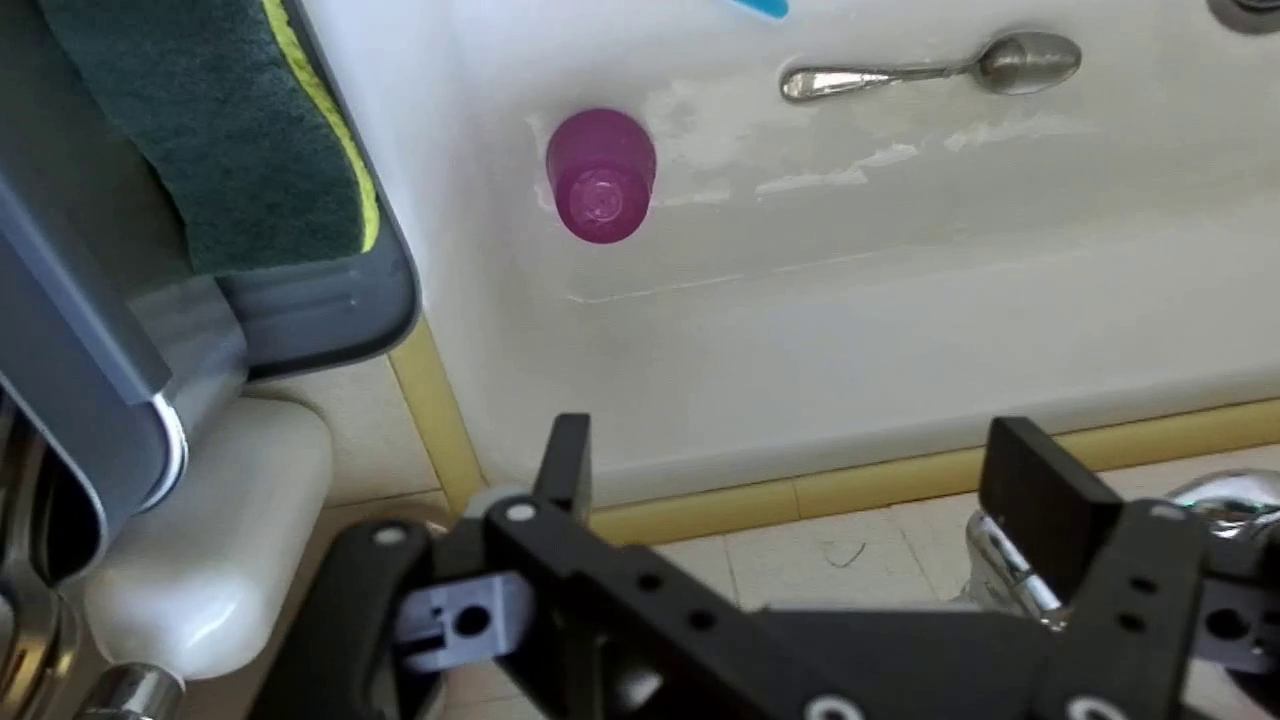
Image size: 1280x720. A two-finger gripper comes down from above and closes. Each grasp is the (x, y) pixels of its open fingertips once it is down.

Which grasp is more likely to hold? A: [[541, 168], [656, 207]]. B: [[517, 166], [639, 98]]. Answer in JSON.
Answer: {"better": "A", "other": "slips"}

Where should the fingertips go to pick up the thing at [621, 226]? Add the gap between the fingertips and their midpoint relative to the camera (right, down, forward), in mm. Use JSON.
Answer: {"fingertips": [[538, 183], [663, 175]], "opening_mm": 79, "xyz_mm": [-28, -116, 464]}

